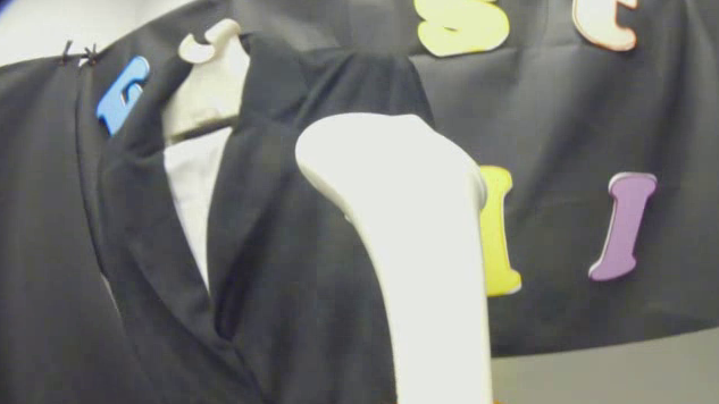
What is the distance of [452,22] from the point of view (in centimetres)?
67.9

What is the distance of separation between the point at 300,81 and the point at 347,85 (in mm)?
44

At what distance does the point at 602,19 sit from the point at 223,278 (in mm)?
864

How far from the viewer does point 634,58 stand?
1.966ft

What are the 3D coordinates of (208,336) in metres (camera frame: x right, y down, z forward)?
(-0.153, 0.135, 0.316)

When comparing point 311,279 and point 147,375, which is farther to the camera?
point 147,375

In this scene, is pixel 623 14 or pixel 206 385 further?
pixel 623 14

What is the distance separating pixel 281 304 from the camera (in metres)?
0.317

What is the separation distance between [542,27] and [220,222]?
73.3 cm

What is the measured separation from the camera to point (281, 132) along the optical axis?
0.311 m

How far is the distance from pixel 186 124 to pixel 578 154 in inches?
27.36

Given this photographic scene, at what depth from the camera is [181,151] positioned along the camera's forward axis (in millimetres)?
350

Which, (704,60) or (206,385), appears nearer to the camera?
(206,385)

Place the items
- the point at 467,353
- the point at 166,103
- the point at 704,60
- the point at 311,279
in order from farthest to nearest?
the point at 704,60 > the point at 166,103 > the point at 311,279 > the point at 467,353

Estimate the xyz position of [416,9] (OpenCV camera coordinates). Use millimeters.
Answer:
(85, -478, 692)

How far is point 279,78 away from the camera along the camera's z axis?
1.053 feet

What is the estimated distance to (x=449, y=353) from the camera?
10.2 cm

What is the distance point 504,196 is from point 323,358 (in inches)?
20.94

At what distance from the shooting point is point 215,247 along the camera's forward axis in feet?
1.025

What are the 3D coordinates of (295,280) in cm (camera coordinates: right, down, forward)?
(-5.7, 7.5, 31.4)

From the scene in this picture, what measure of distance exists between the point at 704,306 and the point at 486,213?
669 mm

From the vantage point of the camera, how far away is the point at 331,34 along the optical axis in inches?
28.94

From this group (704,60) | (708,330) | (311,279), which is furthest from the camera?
(704,60)
